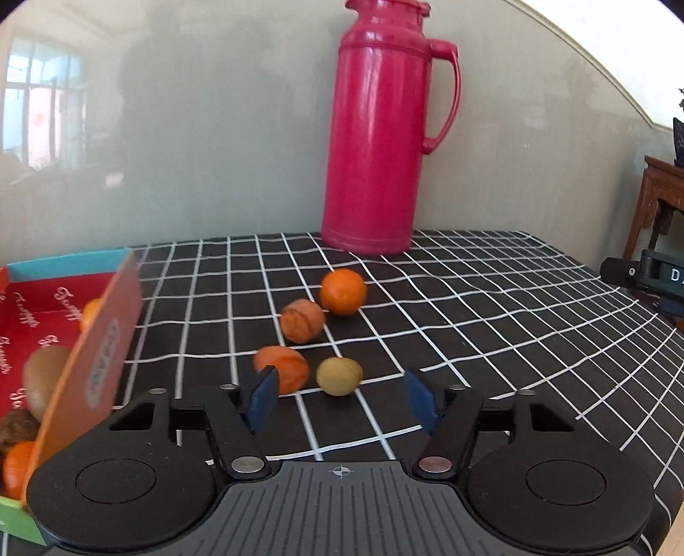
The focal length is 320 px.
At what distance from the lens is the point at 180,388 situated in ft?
0.60

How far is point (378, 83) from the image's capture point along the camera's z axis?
1.051ft

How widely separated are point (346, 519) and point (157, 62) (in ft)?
1.70

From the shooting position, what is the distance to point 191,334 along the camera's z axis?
0.23 m

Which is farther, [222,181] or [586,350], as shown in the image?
[222,181]

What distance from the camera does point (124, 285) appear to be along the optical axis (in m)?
0.20

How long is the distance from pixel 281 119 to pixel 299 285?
26.1 cm

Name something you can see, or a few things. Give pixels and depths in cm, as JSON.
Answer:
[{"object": "green fruit", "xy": [339, 375], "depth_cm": 18.4}]

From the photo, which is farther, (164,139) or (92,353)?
(164,139)

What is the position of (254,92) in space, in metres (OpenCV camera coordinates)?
(-0.125, -0.287, 0.375)

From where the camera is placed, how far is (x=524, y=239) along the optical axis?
573 millimetres

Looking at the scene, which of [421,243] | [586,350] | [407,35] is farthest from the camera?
[421,243]

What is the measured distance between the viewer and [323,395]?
19.5 centimetres

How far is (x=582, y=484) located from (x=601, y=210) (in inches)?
42.59

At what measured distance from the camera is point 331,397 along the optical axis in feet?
0.64

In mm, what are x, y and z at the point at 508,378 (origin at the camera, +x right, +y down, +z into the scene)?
(128, 65, 218)

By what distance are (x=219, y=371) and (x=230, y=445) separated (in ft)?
0.49

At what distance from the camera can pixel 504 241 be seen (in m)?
0.54
